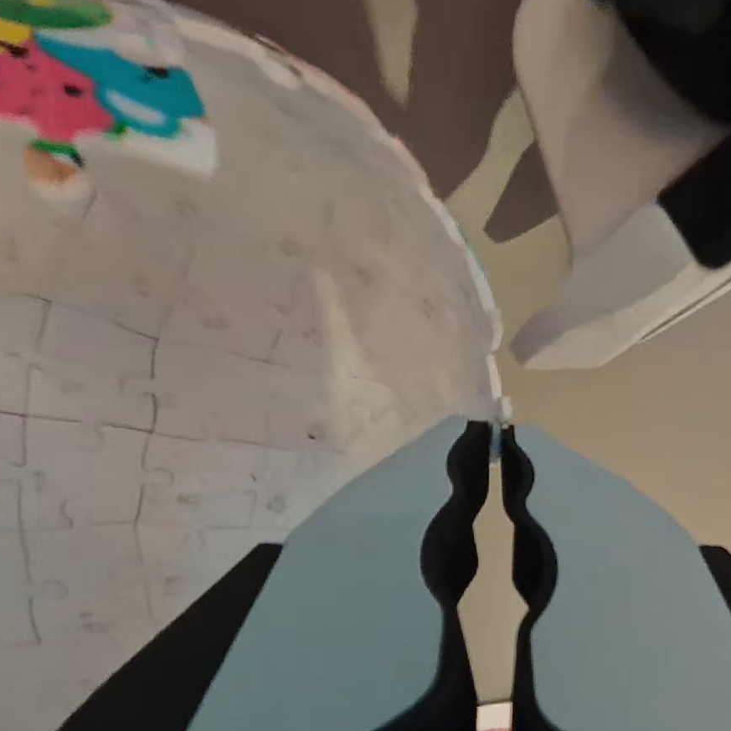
what depth is point (427, 63) at
(in millimeters)

174 mm.

Estimate how far from the lens point (230, 531) is. (in millimeters)

158 mm.

nearer the camera? point (236, 495) or point (624, 340)

Point (624, 340).

How much distance separates the camera from point (502, 88) in millimeters?

178 mm.

Estimate the distance from the camera to point (120, 123). (in millimeters)

81 mm.

